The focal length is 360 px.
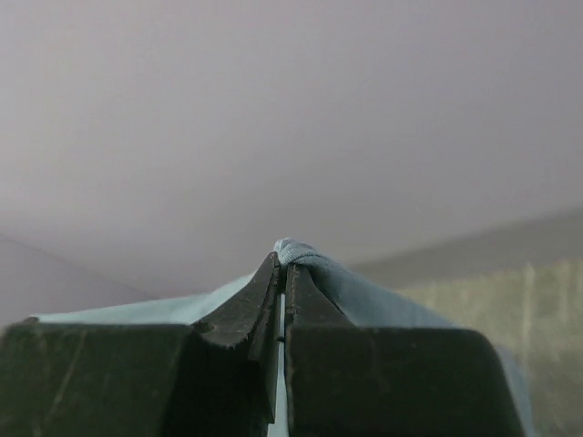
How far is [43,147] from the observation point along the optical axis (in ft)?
1.540

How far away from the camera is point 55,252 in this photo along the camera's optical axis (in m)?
0.771

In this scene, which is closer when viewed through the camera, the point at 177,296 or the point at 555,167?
the point at 555,167

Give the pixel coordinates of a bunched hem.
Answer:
[296, 250]

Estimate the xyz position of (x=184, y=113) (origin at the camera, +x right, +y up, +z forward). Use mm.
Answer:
(-124, 113, 388)

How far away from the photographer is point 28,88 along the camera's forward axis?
387mm

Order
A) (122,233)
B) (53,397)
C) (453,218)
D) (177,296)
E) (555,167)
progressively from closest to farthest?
(53,397) → (555,167) → (453,218) → (122,233) → (177,296)

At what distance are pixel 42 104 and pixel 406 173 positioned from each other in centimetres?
42.7

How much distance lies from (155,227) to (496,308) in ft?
1.859

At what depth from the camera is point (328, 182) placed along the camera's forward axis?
455 mm

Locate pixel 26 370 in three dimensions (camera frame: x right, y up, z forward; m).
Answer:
(-0.024, -0.014, 0.031)

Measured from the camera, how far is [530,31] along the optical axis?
0.892 feet

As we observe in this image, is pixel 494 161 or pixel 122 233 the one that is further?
pixel 122 233

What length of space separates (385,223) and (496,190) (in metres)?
0.149

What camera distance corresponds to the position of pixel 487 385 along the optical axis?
0.100 ft

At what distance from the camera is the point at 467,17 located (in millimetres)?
269

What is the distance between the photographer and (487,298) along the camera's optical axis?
21.91 inches

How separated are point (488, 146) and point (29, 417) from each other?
1.364ft
